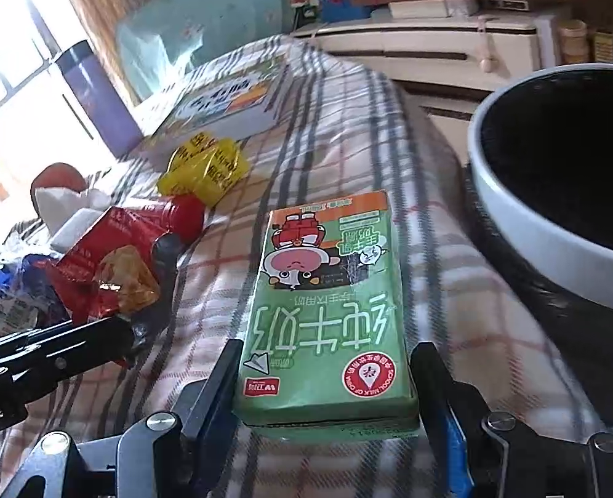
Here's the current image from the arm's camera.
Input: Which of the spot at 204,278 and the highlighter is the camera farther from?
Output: I don't see a highlighter.
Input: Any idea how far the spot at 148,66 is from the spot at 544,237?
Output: Between the spot at 148,66 and the spot at 544,237, the distance is 2.163 meters.
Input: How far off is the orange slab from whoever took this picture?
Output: I don't see the orange slab anywhere in the frame.
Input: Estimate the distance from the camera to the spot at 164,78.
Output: Relative to the camera, the spot at 164,78 sits at a depth of 1.721 meters.
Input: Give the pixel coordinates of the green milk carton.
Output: 329,306
